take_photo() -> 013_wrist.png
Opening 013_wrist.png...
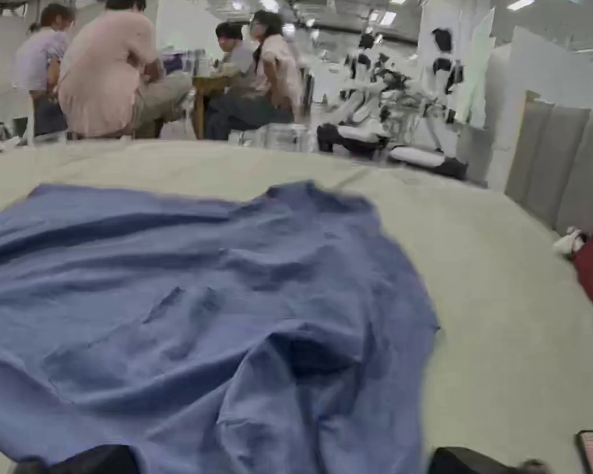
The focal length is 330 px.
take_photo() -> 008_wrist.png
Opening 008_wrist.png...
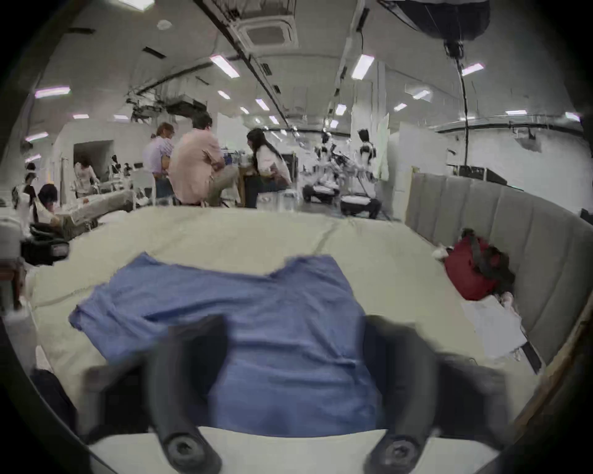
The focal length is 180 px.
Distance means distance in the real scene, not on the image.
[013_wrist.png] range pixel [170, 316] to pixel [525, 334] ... 34.9 cm
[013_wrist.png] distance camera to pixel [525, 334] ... 28.4 cm
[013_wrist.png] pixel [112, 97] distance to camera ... 128.3 cm
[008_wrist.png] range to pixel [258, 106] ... 612.8 cm
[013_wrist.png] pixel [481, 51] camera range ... 288.1 cm
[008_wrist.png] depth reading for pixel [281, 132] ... 714.1 cm
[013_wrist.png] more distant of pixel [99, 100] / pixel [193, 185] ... Pixel [99, 100]
